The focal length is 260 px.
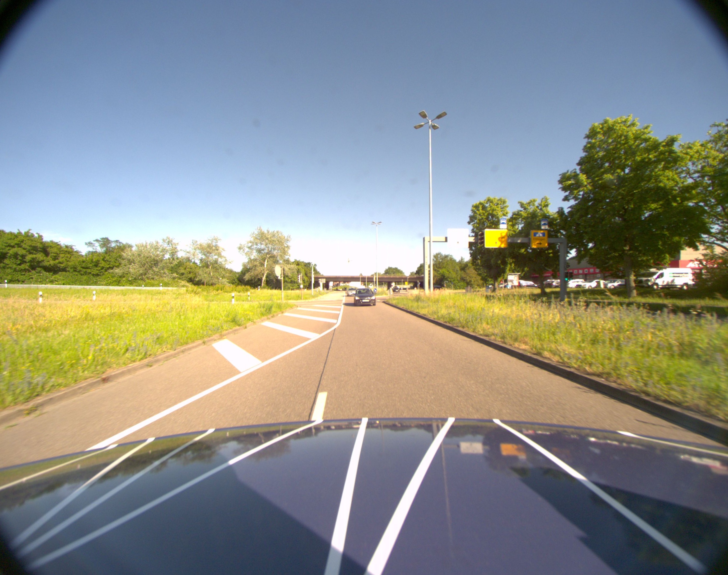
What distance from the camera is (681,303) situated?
59.9ft

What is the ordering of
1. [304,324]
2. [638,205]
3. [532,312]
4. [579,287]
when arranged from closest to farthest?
1. [532,312]
2. [304,324]
3. [638,205]
4. [579,287]

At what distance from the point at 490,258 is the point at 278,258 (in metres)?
47.0

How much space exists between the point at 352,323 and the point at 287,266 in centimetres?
5686

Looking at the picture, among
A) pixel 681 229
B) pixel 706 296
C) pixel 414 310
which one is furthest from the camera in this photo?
pixel 706 296

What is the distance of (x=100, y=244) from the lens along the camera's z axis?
7959 centimetres

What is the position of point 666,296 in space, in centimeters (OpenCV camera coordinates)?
(2768, 51, 2350)

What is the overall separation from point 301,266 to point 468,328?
74.9m

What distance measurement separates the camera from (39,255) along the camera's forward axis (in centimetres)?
3907

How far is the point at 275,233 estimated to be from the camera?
61.7 metres

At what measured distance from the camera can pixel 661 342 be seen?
4555 millimetres

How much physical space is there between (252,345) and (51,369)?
12.9 feet

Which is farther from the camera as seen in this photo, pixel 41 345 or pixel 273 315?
pixel 273 315

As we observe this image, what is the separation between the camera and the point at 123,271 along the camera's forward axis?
43.3 m

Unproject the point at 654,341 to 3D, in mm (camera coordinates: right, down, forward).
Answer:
(5125, 910, 4533)

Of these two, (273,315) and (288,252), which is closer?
(273,315)

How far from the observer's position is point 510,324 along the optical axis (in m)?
7.68

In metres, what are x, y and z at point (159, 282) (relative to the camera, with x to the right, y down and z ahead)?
(-37.09, -1.37, 46.06)

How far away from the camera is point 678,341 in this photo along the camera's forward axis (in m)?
4.65

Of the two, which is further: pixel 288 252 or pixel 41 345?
pixel 288 252

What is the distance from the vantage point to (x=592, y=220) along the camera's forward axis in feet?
72.5

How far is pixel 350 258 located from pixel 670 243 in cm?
3195

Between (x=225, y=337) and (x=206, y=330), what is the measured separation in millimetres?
737
